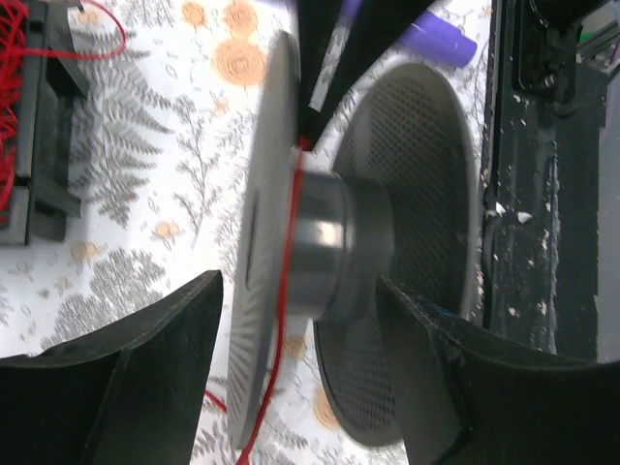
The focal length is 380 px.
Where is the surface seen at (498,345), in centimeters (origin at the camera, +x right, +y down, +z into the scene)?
(4.1, 2.3, 7.8)

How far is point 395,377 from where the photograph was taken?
0.116 meters

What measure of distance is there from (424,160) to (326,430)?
23.1cm

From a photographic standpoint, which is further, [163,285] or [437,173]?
[163,285]

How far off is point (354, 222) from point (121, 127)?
0.689 feet

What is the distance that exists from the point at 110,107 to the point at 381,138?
214 mm

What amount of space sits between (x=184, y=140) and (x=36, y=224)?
0.398 ft

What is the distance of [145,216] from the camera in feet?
0.942

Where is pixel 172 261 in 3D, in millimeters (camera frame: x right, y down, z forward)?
(-98, 19, 288)

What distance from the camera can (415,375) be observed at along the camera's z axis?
9.7cm

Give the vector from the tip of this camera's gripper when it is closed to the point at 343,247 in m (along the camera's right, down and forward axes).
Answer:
(0.021, -0.012, 0.033)

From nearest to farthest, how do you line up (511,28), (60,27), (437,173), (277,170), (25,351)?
1. (277,170)
2. (437,173)
3. (60,27)
4. (25,351)
5. (511,28)

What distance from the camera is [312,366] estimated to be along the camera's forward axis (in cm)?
30.1

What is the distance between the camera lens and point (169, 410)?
91mm

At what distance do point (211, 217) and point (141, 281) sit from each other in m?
0.070

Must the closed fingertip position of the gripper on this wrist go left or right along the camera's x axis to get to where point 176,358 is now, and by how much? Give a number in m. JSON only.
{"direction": "left", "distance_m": 0.031}

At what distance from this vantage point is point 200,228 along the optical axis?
295mm

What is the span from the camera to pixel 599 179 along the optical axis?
1.281ft

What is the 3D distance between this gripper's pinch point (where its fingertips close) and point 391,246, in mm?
57

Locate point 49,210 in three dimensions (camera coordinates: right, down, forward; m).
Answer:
(-0.160, -0.016, 0.239)

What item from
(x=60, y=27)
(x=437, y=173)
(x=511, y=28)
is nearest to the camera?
(x=437, y=173)

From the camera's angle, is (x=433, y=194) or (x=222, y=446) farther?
(x=222, y=446)

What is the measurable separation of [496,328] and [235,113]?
302 mm

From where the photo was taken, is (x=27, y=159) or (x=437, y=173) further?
(x=27, y=159)

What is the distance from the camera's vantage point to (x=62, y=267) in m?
0.270

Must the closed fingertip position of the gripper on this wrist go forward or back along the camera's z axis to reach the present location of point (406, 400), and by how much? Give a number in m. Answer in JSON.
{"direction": "back", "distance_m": 0.045}

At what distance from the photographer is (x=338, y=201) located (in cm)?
18.8
